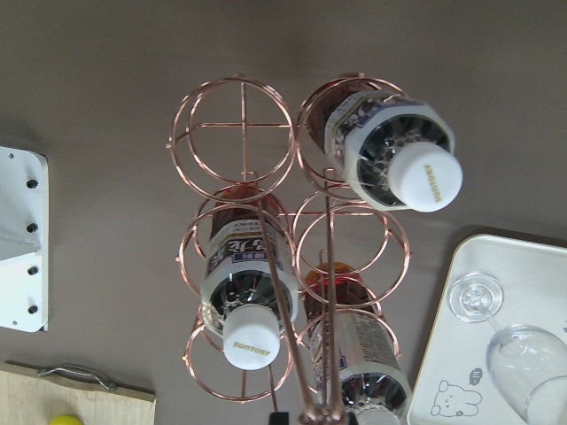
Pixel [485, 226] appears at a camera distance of 20.0 in.
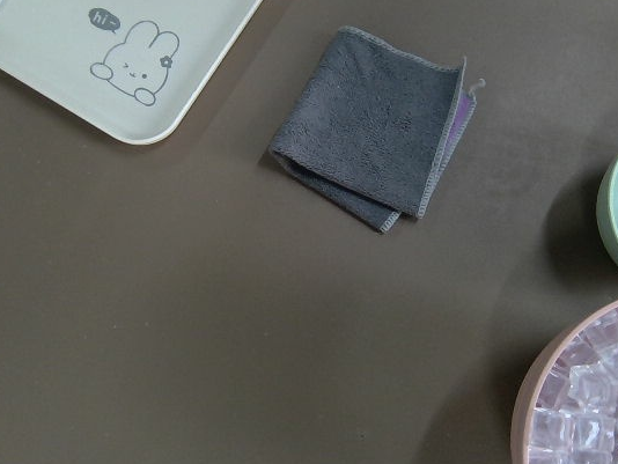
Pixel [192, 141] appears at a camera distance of 16.7 in.
